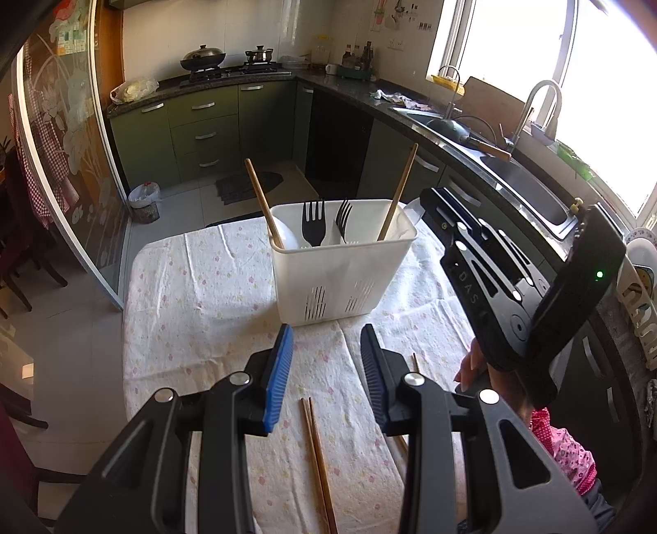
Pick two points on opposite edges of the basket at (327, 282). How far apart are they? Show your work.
Real span ≈ 13.5 cm
Edges: (273, 269), (408, 248)
Apparent span = √((408 - 273)² + (269 - 248)²) = 137 px
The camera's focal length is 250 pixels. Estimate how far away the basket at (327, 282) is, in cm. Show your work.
Depth = focal length × real span / apparent span = 250 × 13.5 / 137 = 24.6 cm
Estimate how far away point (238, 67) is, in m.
1.384
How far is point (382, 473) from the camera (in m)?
0.222
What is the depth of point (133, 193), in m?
1.304
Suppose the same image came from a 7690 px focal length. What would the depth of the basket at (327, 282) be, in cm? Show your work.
Depth = focal length × real span / apparent span = 7690 × 13.5 / 137 = 757.8 cm
